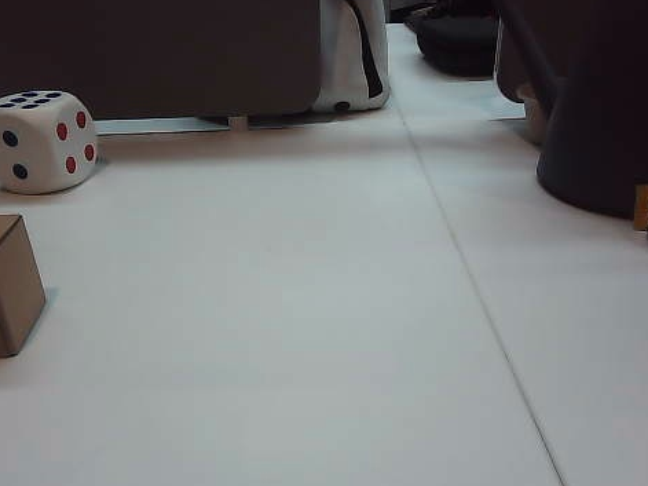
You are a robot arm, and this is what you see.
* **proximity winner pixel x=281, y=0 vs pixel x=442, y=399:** Pixel x=442, y=399.
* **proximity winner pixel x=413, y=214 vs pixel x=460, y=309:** Pixel x=460, y=309.
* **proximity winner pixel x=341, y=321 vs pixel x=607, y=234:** Pixel x=341, y=321.
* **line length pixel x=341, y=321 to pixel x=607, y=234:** 23.2 centimeters.
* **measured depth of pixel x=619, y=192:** 50.7 centimeters.
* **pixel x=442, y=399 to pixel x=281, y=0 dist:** 49.9 centimeters.
